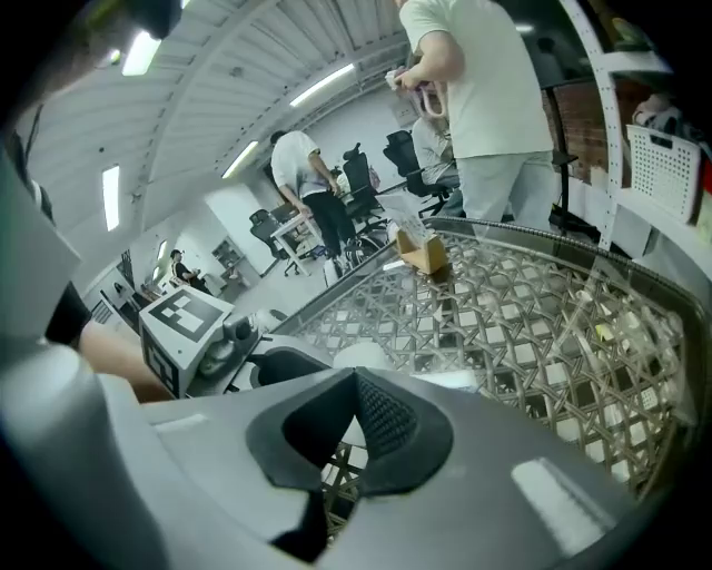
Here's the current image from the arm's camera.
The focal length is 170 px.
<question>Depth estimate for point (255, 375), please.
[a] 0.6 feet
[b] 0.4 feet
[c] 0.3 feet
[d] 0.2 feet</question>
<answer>b</answer>
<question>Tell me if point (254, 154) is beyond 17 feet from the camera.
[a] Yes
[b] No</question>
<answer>b</answer>
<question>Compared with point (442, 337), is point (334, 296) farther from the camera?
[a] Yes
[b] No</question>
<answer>a</answer>
